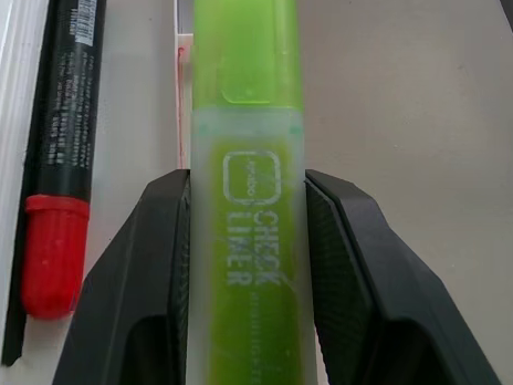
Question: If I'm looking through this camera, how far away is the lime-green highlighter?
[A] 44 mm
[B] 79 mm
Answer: B

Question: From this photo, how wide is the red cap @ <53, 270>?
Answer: 17 mm

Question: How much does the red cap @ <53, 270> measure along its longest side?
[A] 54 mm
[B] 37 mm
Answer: B

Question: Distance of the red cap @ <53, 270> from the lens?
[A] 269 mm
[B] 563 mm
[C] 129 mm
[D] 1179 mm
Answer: C

